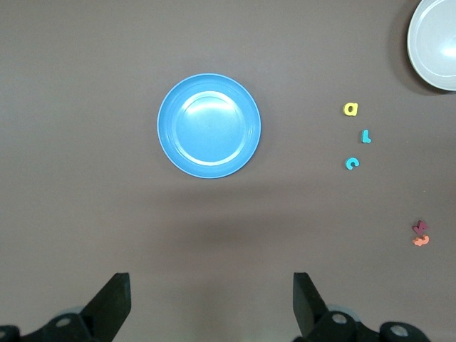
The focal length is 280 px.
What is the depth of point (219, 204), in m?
0.573
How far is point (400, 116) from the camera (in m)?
0.546
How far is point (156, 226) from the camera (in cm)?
58.1
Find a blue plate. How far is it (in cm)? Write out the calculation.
Position in the image: (209, 125)
Endpoints: (209, 73), (209, 178)
Apparent span = 178 - 73 = 105 px
Actual span ≈ 19.8 cm
Distance from the camera = focal length · actual span / apparent span = 280 · 19.8 / 105 = 52.8 cm
